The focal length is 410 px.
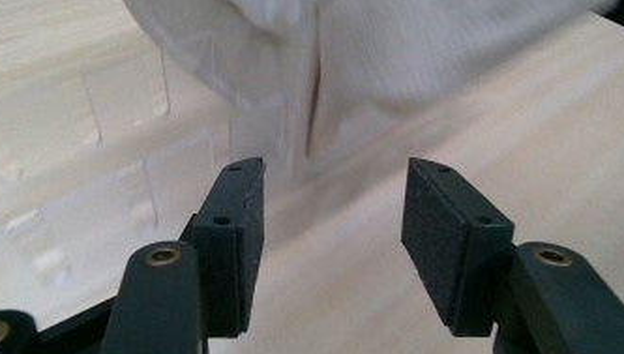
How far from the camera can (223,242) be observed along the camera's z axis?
0.259 feet

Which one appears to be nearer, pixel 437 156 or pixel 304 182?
pixel 304 182

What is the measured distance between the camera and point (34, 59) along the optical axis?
0.966 ft

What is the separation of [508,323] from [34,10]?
40.4 cm

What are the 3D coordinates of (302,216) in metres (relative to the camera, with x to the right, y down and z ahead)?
(-0.005, 0.022, 0.225)

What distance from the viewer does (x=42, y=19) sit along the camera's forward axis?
0.33 m

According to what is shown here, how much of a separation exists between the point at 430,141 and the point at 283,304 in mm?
148

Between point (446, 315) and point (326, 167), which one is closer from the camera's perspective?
point (446, 315)

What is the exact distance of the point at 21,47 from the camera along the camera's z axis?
30.2 cm

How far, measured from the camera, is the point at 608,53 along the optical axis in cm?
36.4

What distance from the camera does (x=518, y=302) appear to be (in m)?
0.07

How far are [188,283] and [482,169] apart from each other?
0.23 metres

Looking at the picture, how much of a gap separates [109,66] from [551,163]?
0.877 ft

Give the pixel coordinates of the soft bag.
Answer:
[400, 53]

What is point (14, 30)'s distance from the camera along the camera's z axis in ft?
1.03

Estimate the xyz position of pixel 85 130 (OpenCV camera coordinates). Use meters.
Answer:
(-0.116, -0.024, 0.208)

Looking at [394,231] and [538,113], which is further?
[538,113]

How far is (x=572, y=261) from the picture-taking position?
7.3 cm
